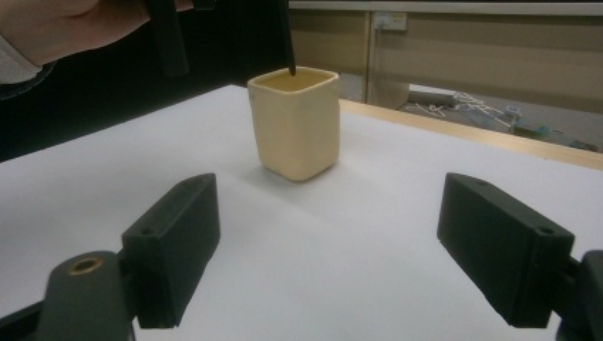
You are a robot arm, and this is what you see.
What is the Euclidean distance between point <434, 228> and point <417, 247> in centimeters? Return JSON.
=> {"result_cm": 3.2}
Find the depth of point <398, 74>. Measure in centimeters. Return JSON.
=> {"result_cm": 169.5}
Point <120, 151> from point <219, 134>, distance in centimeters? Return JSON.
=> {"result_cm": 14.5}
